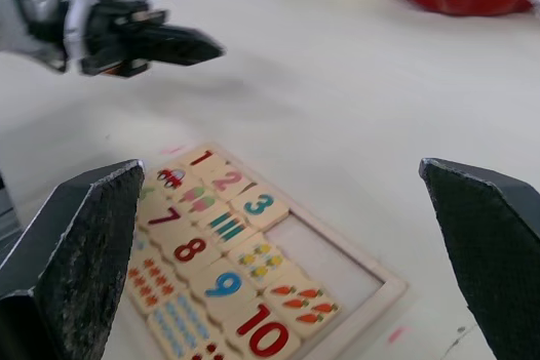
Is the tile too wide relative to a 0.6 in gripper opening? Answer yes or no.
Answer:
Yes.
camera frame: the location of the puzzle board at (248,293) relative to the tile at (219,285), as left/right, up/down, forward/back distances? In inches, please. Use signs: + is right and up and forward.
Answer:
+0.7, -0.1, -0.3
